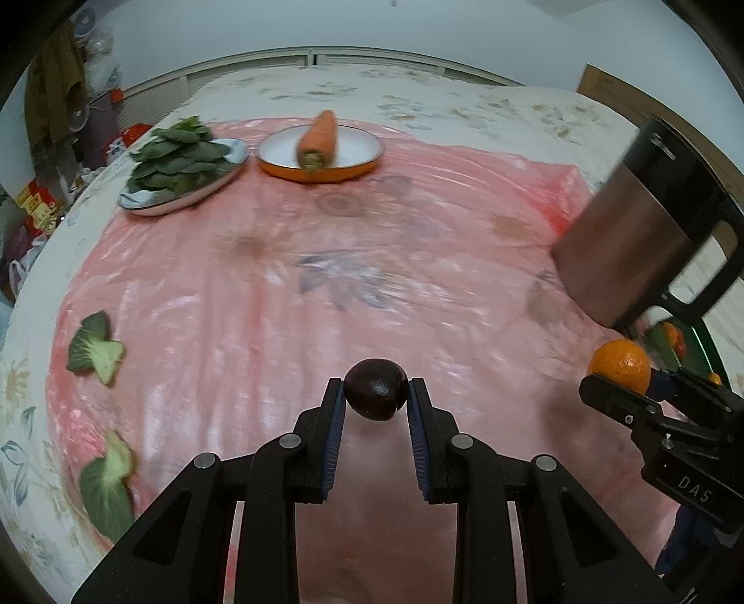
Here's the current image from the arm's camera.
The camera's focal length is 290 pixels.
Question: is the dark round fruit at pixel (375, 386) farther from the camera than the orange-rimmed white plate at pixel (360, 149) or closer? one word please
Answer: Closer.

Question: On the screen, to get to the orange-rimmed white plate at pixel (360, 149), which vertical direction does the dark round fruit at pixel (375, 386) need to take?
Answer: Up.

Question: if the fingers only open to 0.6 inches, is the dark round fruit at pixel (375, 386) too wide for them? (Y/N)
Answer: Y.

